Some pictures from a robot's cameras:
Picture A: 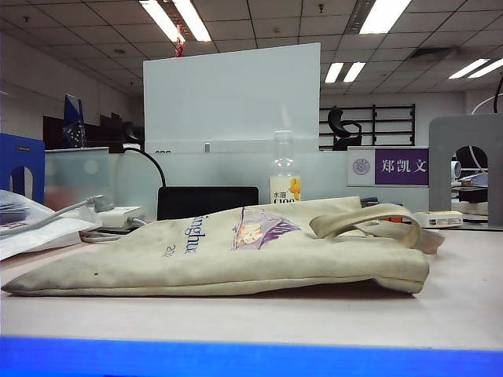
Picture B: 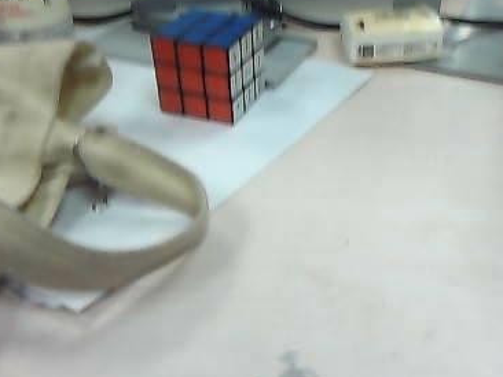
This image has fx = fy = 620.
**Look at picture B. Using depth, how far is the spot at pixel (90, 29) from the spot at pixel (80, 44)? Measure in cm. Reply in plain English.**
About 23.0 cm, straight-line.

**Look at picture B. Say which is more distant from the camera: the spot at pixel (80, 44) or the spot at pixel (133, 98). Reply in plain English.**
I think the spot at pixel (133, 98).

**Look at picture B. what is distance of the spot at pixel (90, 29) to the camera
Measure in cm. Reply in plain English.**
About 58.3 cm.

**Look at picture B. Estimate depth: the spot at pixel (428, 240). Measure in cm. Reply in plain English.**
32.1 cm, roughly.

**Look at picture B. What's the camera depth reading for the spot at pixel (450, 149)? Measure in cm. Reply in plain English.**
Roughly 39.0 cm.

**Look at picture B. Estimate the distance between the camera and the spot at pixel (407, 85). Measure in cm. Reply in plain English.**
Maybe 46.5 cm.

